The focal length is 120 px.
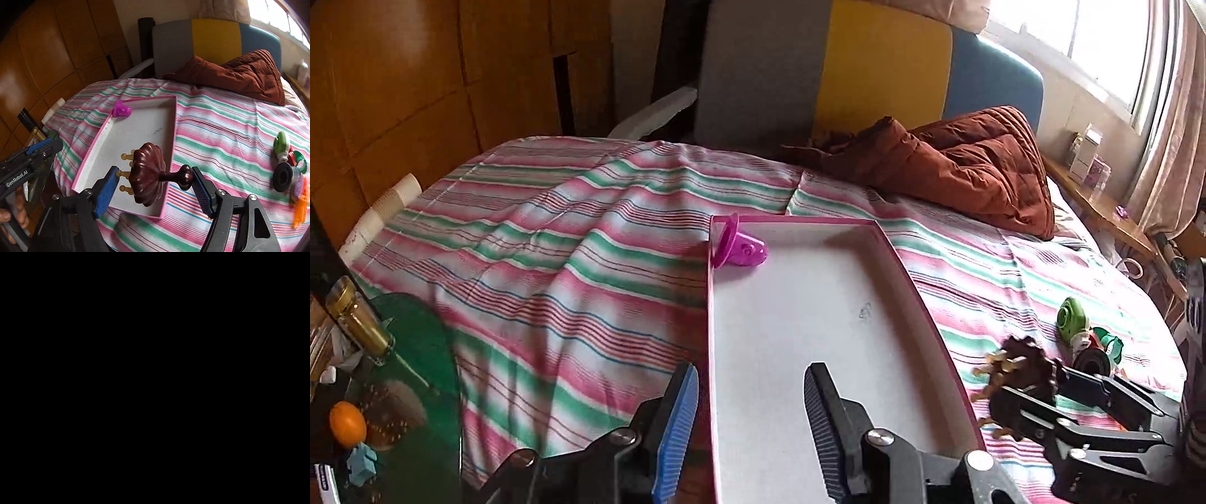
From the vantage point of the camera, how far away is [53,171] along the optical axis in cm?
27.5

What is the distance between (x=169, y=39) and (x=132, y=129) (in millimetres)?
920

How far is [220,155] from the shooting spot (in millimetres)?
208

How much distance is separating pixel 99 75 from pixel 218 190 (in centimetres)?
130.2

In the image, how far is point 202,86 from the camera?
1.280 ft

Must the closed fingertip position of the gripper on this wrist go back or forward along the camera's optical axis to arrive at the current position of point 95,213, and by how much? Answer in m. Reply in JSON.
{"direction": "back", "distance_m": 0.073}

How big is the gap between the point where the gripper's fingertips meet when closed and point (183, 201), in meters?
0.093

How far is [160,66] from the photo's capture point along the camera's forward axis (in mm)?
954

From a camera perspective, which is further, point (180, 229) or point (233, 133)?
point (233, 133)

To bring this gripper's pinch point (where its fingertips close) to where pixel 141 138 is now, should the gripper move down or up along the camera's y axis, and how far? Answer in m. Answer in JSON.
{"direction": "up", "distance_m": 0.031}

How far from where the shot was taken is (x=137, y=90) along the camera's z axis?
474 mm

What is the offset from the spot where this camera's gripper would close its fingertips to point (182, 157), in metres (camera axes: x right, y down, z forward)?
(0.054, 0.007, 0.095)

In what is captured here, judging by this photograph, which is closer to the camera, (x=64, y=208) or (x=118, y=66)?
(x=64, y=208)

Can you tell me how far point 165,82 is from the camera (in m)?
0.461

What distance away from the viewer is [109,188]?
8.7 centimetres

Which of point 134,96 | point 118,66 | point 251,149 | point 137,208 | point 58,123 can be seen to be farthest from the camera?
point 118,66

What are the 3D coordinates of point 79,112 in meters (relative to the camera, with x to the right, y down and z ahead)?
(-0.363, -0.115, 0.489)

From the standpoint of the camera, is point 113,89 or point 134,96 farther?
point 113,89

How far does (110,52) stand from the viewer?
101.9cm

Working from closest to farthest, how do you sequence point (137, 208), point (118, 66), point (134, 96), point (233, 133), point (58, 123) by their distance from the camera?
1. point (137, 208)
2. point (233, 133)
3. point (134, 96)
4. point (58, 123)
5. point (118, 66)

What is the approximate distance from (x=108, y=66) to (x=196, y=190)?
137.3 cm

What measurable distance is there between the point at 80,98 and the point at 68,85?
35.0 centimetres

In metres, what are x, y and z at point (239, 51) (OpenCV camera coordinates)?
(0.615, -0.602, 0.522)

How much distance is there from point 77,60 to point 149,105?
0.979 meters

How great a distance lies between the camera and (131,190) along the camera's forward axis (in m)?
0.105

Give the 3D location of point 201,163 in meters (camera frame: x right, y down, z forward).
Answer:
(0.089, 0.052, 0.209)

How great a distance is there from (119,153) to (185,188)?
7.79 inches
